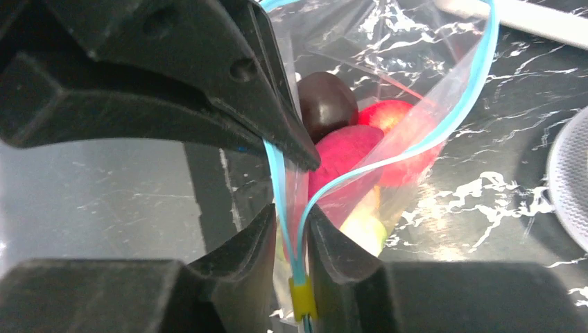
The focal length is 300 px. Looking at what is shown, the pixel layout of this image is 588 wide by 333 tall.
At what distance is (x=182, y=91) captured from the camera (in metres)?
0.087

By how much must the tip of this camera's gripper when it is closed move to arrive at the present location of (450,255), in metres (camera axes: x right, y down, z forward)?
(0.173, 0.075, 0.178)

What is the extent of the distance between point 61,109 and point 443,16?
0.426 m

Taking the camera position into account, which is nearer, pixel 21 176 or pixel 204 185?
pixel 204 185

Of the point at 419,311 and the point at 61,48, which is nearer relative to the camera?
the point at 419,311

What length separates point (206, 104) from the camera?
0.096 m

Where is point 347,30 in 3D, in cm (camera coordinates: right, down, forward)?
(7.1, -18.6, 40.0)

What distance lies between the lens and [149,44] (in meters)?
0.062

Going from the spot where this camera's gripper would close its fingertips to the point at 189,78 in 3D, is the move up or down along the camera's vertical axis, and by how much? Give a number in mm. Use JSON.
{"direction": "up", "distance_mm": 43}

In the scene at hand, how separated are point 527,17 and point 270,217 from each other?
0.380 metres

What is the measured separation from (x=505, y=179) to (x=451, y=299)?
365 mm

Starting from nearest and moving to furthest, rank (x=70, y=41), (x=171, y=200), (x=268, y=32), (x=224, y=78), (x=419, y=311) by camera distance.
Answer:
(x=419, y=311)
(x=70, y=41)
(x=224, y=78)
(x=268, y=32)
(x=171, y=200)

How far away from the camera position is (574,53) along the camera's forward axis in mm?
329

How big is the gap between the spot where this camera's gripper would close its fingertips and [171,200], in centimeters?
32.6

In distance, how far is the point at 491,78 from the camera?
0.346 metres

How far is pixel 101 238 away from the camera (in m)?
0.445

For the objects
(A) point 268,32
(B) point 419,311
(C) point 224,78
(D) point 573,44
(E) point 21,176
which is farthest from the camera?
(E) point 21,176

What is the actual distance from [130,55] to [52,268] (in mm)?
45

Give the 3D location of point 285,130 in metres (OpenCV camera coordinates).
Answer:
(-0.004, -0.016, 0.121)

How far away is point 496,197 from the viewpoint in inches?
12.80

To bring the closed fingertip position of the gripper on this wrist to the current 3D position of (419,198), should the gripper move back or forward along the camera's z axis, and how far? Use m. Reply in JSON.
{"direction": "forward", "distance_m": 0.195}

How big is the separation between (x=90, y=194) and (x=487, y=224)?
1.791 ft

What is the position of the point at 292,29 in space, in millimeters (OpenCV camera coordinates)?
(-3, -197, 422)

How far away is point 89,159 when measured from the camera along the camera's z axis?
1.557 ft

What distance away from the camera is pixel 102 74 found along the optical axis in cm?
6.8

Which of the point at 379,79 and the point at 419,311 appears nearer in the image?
the point at 419,311

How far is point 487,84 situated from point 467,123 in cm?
5.1
